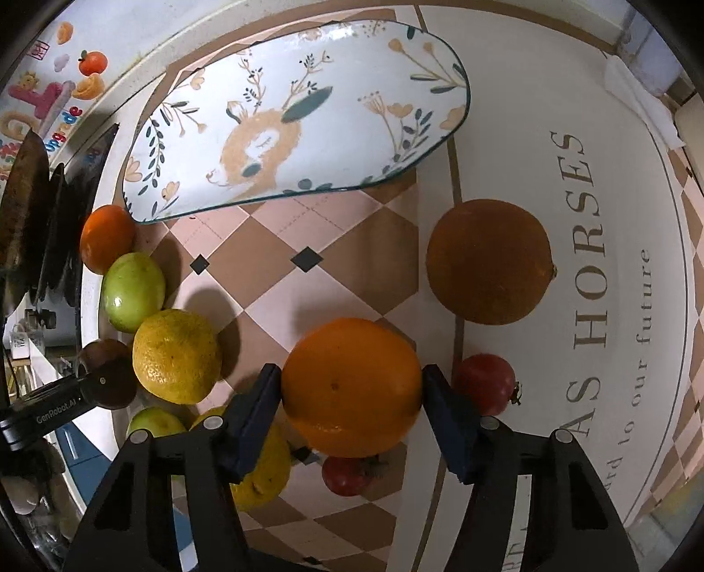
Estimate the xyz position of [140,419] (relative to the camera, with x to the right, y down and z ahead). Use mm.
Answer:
(-153, 88, 139)

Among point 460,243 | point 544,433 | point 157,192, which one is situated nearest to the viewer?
point 460,243

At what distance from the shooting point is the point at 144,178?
0.566 feet

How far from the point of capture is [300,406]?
105 mm

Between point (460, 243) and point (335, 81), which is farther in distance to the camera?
point (335, 81)

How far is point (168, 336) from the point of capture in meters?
0.122

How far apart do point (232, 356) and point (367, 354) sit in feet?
0.335

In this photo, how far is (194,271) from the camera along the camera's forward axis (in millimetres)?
171

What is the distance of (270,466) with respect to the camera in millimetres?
114

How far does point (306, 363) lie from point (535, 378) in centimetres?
12.4

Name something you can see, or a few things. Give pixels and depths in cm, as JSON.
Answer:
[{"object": "large orange", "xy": [352, 387], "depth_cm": 10.0}, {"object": "deer-patterned plate", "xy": [299, 119], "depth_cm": 14.8}, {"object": "checkered mat", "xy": [282, 282], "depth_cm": 15.5}]

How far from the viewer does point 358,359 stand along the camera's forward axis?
103 mm

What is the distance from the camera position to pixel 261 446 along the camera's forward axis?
86 millimetres

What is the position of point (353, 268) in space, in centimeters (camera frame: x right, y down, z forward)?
(0.1, -1.7, 14.6)

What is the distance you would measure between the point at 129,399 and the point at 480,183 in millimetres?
306

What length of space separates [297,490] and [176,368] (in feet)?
0.374

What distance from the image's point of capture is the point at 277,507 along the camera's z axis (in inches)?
6.06

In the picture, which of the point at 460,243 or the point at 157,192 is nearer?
the point at 460,243
